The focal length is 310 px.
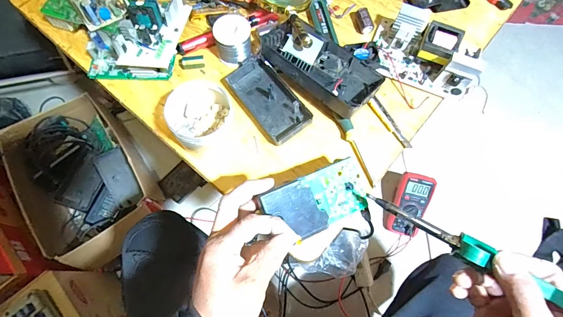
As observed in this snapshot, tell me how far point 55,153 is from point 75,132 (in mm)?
81

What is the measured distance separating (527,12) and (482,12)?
38.62 inches

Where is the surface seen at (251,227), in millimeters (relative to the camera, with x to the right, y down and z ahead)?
(-30, 68, 310)

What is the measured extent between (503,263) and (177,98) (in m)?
0.385

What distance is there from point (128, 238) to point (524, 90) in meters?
1.323

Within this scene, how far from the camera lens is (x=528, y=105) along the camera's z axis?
43.34 inches

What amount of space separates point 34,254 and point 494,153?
1.376 metres

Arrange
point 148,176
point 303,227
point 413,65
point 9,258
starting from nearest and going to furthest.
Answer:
1. point 303,227
2. point 413,65
3. point 9,258
4. point 148,176

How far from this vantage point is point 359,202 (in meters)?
0.380

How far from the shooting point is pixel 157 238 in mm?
495

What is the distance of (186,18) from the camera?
482mm

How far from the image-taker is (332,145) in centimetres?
43.9

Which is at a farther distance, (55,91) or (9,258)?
(55,91)

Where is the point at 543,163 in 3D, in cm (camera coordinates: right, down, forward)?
(87.2, 1.6, 103.6)

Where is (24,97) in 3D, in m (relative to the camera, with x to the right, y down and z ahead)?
(-0.841, -0.200, 1.019)

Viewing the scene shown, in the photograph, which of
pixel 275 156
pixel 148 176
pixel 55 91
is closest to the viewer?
pixel 275 156

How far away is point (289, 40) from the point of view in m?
0.440

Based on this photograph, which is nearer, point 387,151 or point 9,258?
point 387,151

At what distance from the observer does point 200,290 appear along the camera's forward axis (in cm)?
27.8

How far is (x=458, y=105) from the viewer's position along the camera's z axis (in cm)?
112.6

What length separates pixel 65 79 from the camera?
106.9 centimetres

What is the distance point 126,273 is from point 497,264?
1.581ft
